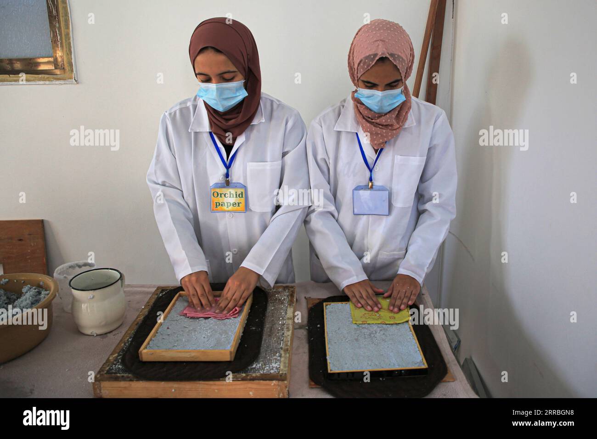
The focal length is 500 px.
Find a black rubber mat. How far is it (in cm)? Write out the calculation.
Location: (196, 367)
Opposite edges: (122, 363), (262, 330)
Apparent span = sqrt((262 - 122)^2 + (363 - 330)^2) = 144 px
Real span: about 29.6 cm
Depth = focal length * real span / apparent span = 500 * 29.6 / 144 = 102.8 cm
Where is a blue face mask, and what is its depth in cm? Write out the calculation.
Location: (381, 99)
Opposite edges: (354, 97), (405, 99)
Apparent span = sqrt((405 - 354)^2 + (99 - 97)^2) = 51 px
Real span: about 13.8 cm
Depth = focal length * real span / apparent span = 500 * 13.8 / 51 = 135.3 cm
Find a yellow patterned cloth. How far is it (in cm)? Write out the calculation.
Location: (379, 315)
Opposite edges: (350, 313), (409, 314)
Apparent span = sqrt((409 - 350)^2 + (314 - 313)^2) = 59 px
Real span: about 14.2 cm
Depth = focal length * real span / apparent span = 500 * 14.2 / 59 = 120.3 cm
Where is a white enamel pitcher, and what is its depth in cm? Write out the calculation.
Location: (98, 300)
Opposite edges: (96, 334), (100, 268)
Apparent span = sqrt((100 - 96)^2 + (334 - 268)^2) = 66 px
Real span: about 15.6 cm
Depth = focal length * real span / apparent span = 500 * 15.6 / 66 = 118.2 cm
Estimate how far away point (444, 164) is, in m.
1.443
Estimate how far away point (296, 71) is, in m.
1.967
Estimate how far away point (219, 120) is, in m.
1.409
